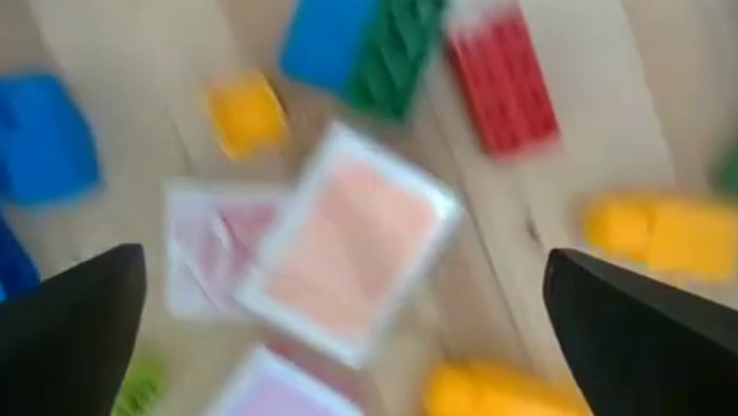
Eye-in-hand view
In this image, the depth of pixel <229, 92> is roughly 25.7cm.
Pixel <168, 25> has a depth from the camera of 26.1cm.
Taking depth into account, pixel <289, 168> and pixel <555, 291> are 18.9cm apart.
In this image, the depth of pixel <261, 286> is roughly 25.6cm.
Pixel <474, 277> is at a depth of 30.3cm.
